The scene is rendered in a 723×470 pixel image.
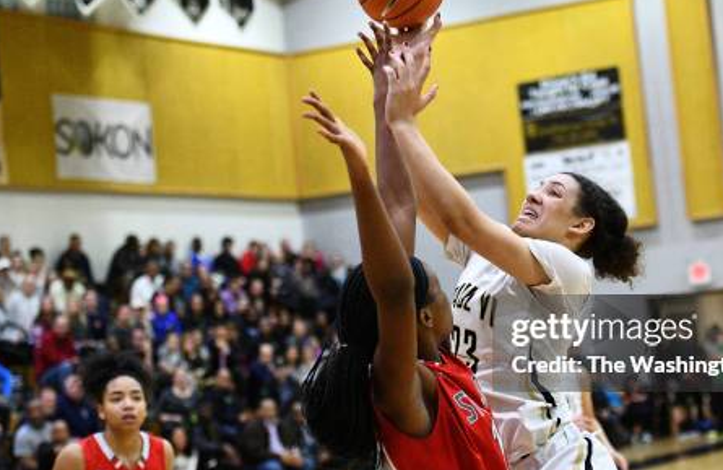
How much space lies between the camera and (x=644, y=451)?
62.9 feet

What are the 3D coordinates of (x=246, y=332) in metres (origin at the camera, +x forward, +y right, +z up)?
(17.64, -1.43, -1.21)

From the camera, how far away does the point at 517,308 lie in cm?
416

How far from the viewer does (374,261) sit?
2.94 metres

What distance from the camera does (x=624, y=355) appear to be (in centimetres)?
562

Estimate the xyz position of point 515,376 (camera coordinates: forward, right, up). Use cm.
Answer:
(416, 45, -42)

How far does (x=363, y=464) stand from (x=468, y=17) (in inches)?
825

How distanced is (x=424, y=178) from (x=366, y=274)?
79cm

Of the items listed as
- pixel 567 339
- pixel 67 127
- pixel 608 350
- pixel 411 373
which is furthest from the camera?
pixel 67 127

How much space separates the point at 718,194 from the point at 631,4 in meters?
3.39

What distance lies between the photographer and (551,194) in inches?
169

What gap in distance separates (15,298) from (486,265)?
1277 centimetres

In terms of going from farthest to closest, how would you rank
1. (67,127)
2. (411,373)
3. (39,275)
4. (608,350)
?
(67,127), (39,275), (608,350), (411,373)

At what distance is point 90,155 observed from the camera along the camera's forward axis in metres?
20.9

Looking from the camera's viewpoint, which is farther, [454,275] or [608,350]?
[454,275]

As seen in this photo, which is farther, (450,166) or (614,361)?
(450,166)

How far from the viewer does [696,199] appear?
22.0 meters

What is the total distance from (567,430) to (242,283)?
15.5 meters

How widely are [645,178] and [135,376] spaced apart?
56.4 feet

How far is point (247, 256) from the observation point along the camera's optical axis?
69.6ft

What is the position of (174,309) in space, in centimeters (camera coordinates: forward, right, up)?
(1773, -232, -93)

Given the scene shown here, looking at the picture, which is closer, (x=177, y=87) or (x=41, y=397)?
(x=41, y=397)

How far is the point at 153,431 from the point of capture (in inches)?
546
